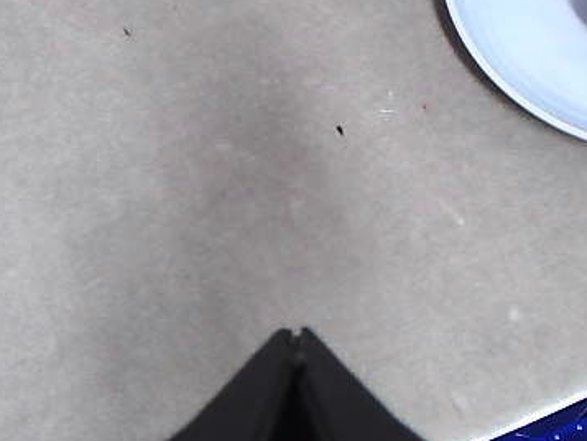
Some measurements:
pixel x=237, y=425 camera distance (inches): 3.7
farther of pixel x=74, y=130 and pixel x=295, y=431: pixel x=74, y=130
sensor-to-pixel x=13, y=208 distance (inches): 14.2
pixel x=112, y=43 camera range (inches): 15.0
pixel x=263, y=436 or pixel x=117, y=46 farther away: pixel x=117, y=46
